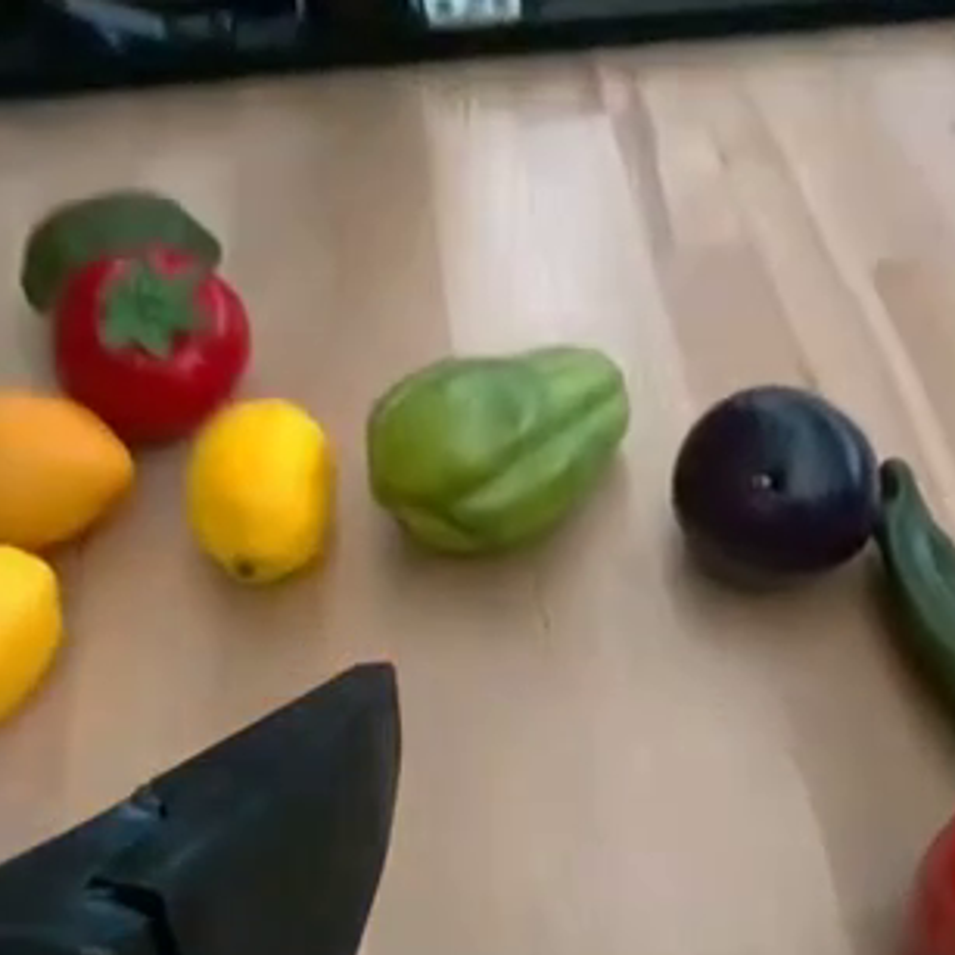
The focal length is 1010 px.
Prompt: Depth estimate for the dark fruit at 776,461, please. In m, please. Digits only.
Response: 0.325

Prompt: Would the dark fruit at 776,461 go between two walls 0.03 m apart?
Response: No

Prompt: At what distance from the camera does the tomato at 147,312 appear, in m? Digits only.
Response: 0.357

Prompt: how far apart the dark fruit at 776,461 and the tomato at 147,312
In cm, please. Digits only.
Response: 22.8

